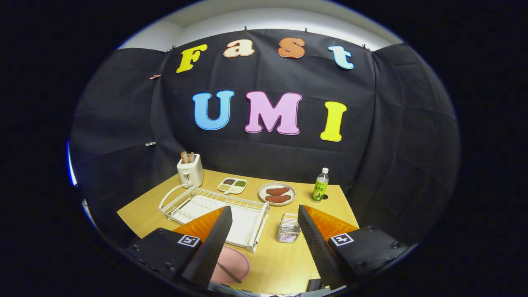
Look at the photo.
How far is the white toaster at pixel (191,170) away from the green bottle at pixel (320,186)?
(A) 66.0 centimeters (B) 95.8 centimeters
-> A
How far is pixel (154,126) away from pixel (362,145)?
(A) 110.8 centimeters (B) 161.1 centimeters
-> B
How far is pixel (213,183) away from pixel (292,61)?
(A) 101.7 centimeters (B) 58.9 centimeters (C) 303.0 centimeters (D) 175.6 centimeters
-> A
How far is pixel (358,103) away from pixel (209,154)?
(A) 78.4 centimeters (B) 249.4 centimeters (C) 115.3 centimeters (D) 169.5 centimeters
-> C
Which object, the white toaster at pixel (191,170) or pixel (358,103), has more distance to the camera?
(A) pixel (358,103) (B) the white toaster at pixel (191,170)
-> A
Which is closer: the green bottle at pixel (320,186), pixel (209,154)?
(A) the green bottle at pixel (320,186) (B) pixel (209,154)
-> A
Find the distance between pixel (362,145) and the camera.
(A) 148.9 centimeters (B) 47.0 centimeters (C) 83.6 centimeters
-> C
